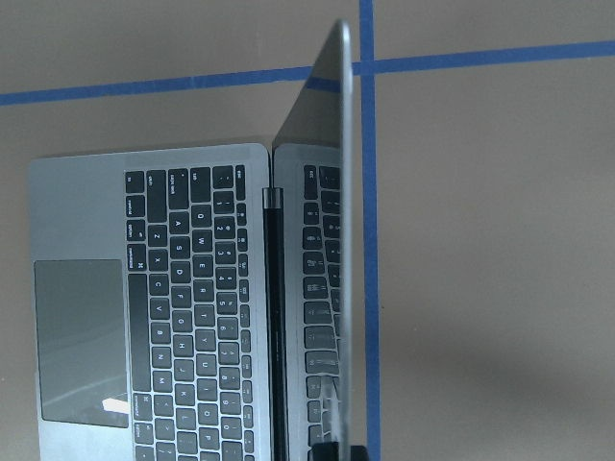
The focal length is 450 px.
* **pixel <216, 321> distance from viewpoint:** 346mm.
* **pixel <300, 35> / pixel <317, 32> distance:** 13mm.
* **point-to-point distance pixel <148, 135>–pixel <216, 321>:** 159mm.
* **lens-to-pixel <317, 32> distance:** 334mm.
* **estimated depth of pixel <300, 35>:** 336mm.
